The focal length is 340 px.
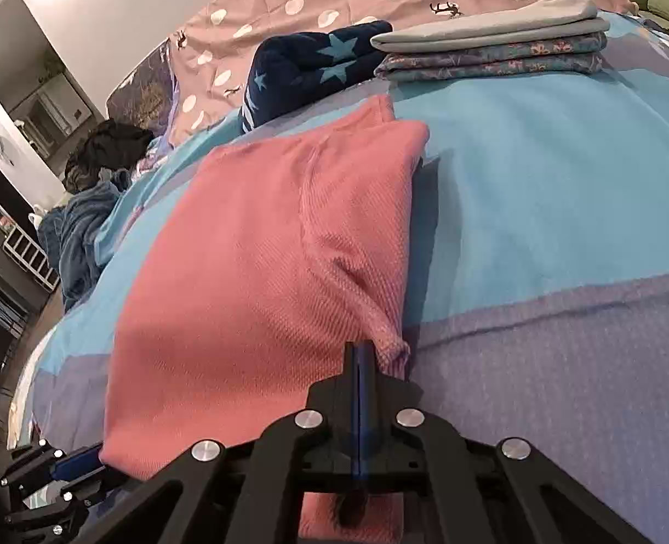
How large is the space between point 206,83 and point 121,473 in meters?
1.175

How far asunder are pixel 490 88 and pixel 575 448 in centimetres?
25.8

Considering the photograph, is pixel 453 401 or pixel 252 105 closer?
pixel 453 401

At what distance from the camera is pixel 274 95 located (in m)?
0.375

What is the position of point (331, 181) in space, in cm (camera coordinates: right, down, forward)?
(-0.2, -4.8, 17.6)

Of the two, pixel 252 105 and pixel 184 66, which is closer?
pixel 252 105

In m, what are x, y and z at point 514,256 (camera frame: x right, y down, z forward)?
(0.075, -0.006, 0.128)

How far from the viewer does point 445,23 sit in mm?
255

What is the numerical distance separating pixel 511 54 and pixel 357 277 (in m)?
0.250

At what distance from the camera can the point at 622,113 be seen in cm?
15.1

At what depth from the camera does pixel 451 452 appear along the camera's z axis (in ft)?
0.207

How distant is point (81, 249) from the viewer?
810 mm

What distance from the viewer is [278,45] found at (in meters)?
0.344

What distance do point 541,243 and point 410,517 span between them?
118mm

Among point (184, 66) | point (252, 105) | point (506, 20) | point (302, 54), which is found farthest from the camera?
point (184, 66)

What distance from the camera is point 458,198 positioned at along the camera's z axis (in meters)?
0.163

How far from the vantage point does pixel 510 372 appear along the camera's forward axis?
0.100 metres

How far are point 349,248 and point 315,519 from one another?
0.337 feet

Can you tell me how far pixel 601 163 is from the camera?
0.438 feet

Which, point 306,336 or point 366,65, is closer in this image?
point 306,336

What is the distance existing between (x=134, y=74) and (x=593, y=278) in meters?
1.699

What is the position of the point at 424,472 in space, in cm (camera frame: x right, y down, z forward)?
(1.9, 4.4, 6.3)

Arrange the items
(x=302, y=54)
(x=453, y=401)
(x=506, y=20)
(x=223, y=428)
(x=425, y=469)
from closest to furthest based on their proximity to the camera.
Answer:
(x=425, y=469)
(x=453, y=401)
(x=223, y=428)
(x=506, y=20)
(x=302, y=54)
